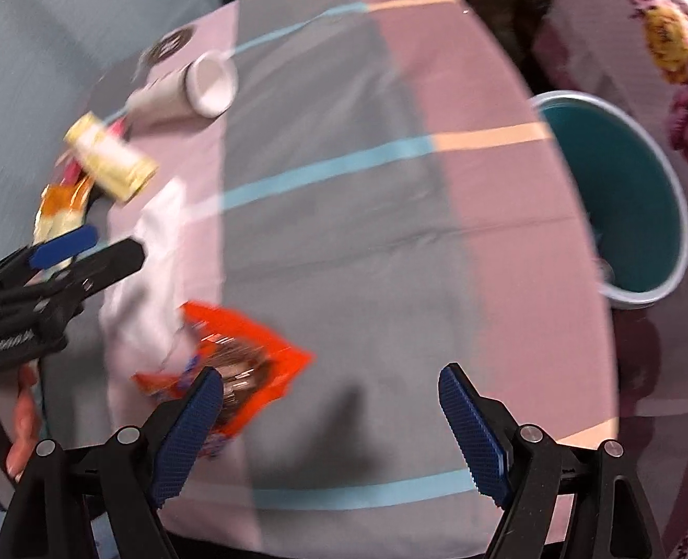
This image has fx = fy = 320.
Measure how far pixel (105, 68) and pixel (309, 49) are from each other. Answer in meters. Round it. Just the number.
0.48
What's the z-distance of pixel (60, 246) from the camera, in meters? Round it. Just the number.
0.16
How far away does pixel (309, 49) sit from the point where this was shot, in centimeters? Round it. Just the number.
25
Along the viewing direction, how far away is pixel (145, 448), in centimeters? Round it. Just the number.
6
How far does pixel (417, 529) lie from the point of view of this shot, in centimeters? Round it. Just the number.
14
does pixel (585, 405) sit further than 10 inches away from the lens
no
